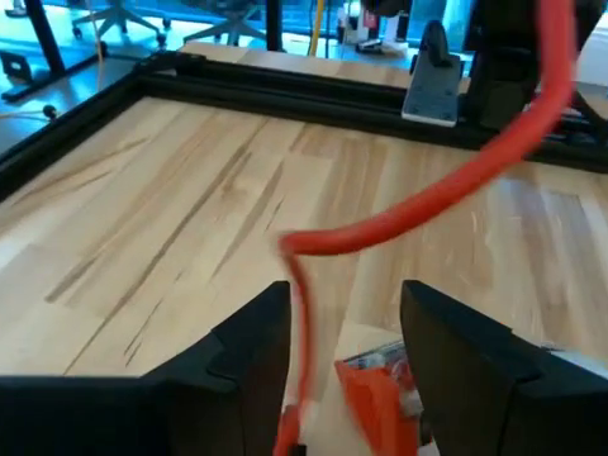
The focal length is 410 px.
What's the camera depth reading for the surface at <227, 190>? Reply in plain English. The surface at <227, 190> has a depth from the camera of 329 millimetres.
between the surface at <357, 123> and the surface at <228, 219> which is further from camera
Reply in plain English. Of the pair the surface at <357, 123> and the surface at <228, 219>, the one farther out is the surface at <357, 123>.
Is the surface at <394, 185> less than 200 millimetres out from the lens? no
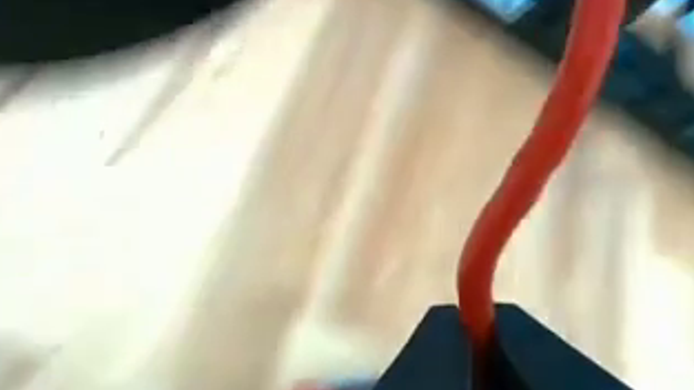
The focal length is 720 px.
What's the camera depth reading for the surface at <635, 107>? Reply in plain English. The surface at <635, 107> has a depth from the camera of 431 millimetres.
between the surface at <349, 284> and the surface at <351, 38> which is further from camera
Reply in plain English. Of the pair the surface at <349, 284> and the surface at <351, 38>, the one farther out is the surface at <351, 38>.
Is the surface at <165, 100> less than 170 millimetres out from the lens? no
